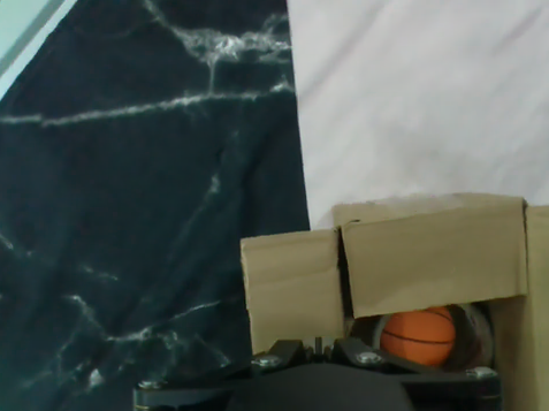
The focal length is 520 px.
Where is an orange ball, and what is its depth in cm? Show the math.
Pixel: (418, 335)
Edges: (386, 324), (454, 341)
Size in pixels = sqrt((454 - 386)^2 + (341 - 324)^2) = 70 px
Physical size ≈ 5.2 cm
Distance from the camera = focal length * physical size / size in pixels = 520 * 5.2 / 70 = 38.6 cm
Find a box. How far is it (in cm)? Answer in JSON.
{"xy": [546, 263], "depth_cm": 29.3}
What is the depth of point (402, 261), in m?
0.297
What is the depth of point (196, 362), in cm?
44.2
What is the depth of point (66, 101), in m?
0.429
